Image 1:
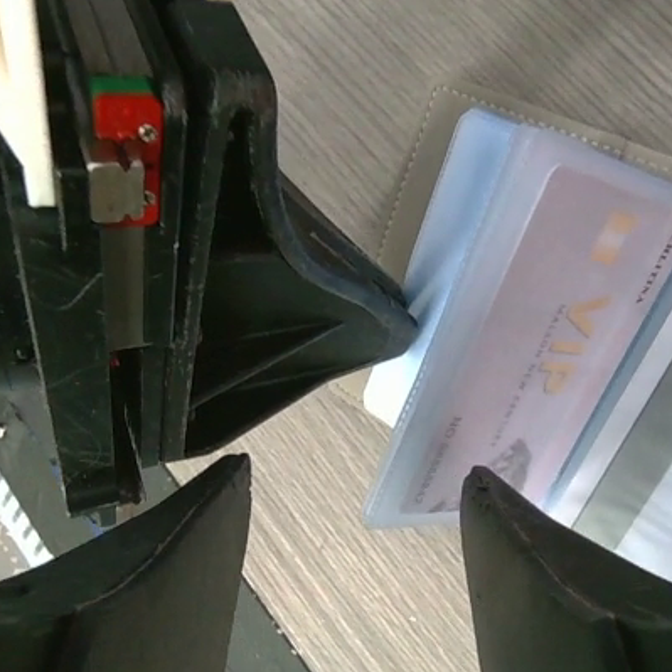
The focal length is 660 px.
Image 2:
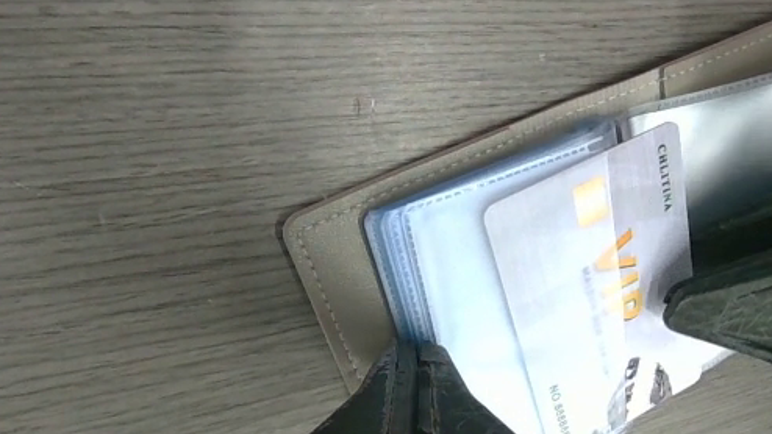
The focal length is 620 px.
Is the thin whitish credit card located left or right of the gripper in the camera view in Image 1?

right

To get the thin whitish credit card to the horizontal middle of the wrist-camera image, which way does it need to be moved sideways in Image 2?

left

